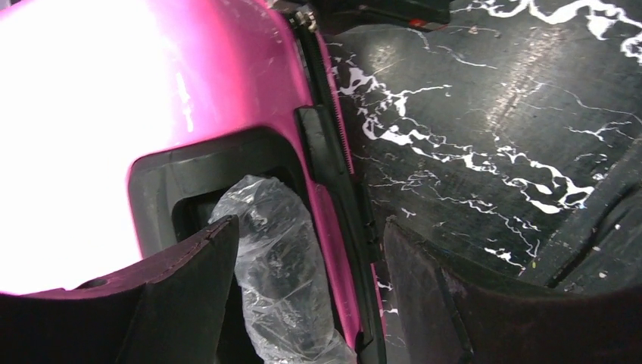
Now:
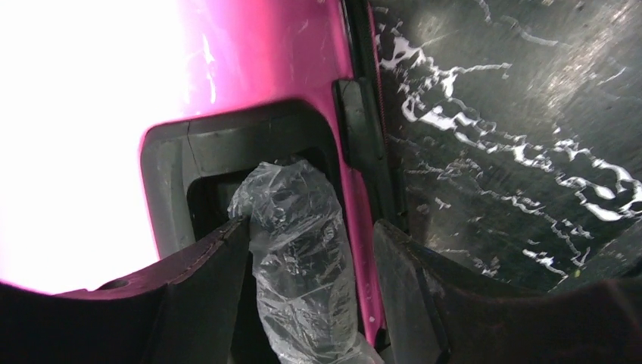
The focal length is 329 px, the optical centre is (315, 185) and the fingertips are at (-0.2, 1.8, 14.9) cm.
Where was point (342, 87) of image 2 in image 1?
[302, 114]
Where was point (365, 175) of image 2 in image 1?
[329, 189]
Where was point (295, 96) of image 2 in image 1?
[261, 124]
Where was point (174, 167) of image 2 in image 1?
[159, 192]
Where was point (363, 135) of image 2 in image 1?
[324, 153]
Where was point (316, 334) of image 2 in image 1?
[301, 331]
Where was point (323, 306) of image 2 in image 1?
[305, 303]
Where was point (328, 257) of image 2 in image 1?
[306, 257]
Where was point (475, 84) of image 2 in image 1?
[423, 104]
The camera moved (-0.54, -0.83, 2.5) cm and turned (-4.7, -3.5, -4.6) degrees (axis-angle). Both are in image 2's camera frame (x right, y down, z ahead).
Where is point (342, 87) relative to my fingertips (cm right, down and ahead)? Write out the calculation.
In image 1: (302, 114)
Lens distortion: small
With the camera's turn undone = (302, 114) rotated by (4.7, 3.5, 4.6) degrees = (329, 85)
Shift in x = 329 - 342 = -13 px
Pixels from centre = 329 - 315 = 14 px
Depth = (focal length × move right - pixels from centre × move ahead) / shift = (329 × (-0.54) - 14 × 2.5) / (-13) = (-177.66 - 35) / (-13) = -212.66 / (-13) = 16.4 cm
Right of the camera = (x - centre x) × depth / focal length = (342 - 315) × 16.4 / 329 = 1.3 cm
Down from the camera = (y - centre y) × depth / focal length = (87 - 185) × 16.4 / 329 = -4.9 cm
Offset = (right, down, depth) - fingertips = (1.3, -4.9, 16.4) - (-0.2, 1.8, 14.9) = (1.5, -6.7, 1.5) cm
Is that point where the fingertips would close? no
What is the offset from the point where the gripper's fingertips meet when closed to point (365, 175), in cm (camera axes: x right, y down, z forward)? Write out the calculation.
In image 1: (329, 189)
Lens distortion: small
With the camera's turn undone = (329, 189) rotated by (4.7, 3.5, 4.6) degrees = (350, 164)
Shift in x = 350 - 365 = -15 px
Pixels from centre = 350 - 315 = 35 px
Depth = (focal length × move right - pixels from centre × move ahead) / shift = (329 × (-0.54) - 35 × 2.5) / (-15) = (-177.66 - 87.5) / (-15) = -265.16 / (-15) = 17.7 cm
Right of the camera = (x - centre x) × depth / focal length = (365 - 315) × 17.7 / 329 = 2.7 cm
Down from the camera = (y - centre y) × depth / focal length = (175 - 185) × 17.7 / 329 = -0.5 cm
Offset = (right, down, depth) - fingertips = (2.7, -0.5, 17.7) - (-0.2, 1.8, 14.9) = (2.9, -2.3, 2.8) cm
Is that point where the fingertips would close? no
